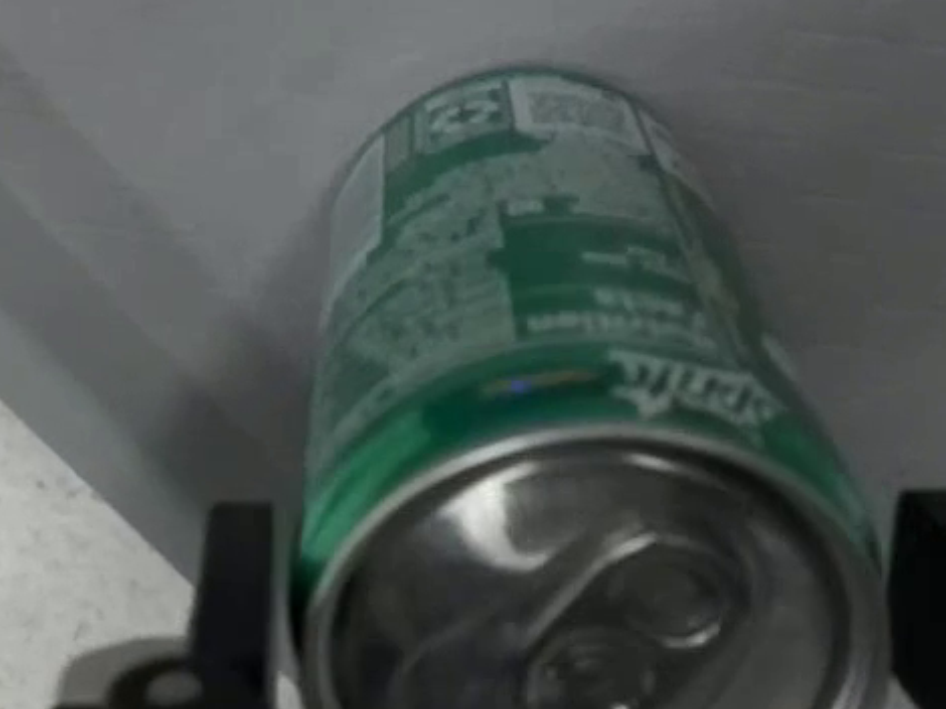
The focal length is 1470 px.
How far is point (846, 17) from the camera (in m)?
0.207
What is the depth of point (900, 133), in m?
0.216
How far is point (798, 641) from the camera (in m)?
0.138
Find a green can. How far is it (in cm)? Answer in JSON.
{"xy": [572, 397], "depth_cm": 13.1}
